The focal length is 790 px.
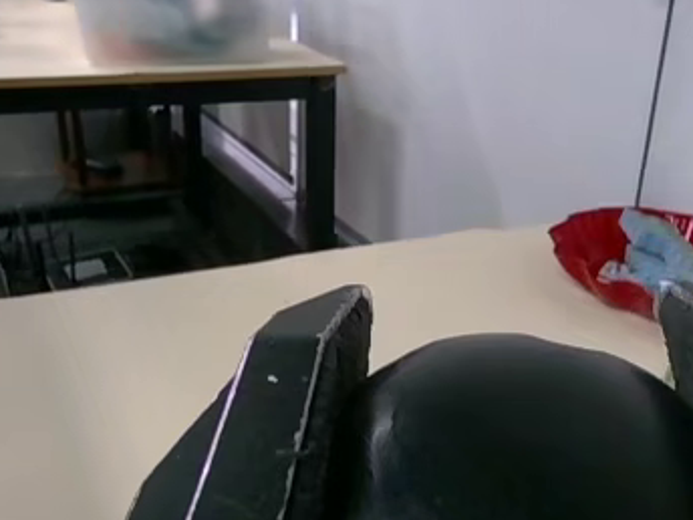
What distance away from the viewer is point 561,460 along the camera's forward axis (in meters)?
0.066

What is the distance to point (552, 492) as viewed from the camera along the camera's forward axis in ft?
0.209

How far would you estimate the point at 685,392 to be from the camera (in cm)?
8.3

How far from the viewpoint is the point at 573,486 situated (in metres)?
0.064

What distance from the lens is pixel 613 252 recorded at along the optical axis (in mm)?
810

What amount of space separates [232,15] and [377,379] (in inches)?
58.51

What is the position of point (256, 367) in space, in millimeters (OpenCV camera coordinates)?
(-8, 10, 74)

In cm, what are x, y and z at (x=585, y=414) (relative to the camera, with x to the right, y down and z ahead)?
(2.2, 1.4, 7.1)

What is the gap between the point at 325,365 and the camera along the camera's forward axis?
0.243 feet

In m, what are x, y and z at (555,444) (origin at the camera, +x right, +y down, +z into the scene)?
(0.018, 0.016, 0.068)

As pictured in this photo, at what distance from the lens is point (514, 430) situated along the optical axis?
69 millimetres

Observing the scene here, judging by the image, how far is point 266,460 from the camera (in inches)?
2.51

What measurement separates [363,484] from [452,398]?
0.038ft

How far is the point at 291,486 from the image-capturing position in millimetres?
62

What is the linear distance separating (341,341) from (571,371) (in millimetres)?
23
